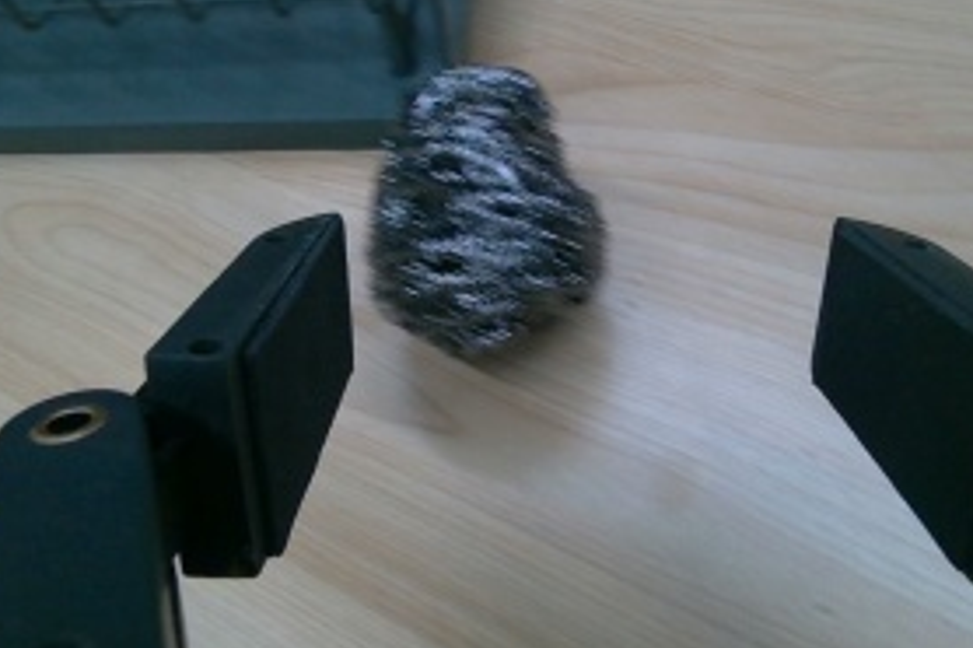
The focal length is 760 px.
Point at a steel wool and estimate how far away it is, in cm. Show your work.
Location: (484, 204)
Edge pixels: (371, 261), (567, 169)
Apparent size = √((567 - 371)² + (261 - 169)²) = 217 px
Real size ≈ 4.8 cm
Distance = focal length · real size / apparent size = 760 · 4.8 / 217 = 16.8 cm
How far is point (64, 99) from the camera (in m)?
0.251
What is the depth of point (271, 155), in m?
0.244
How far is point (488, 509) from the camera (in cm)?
17.1
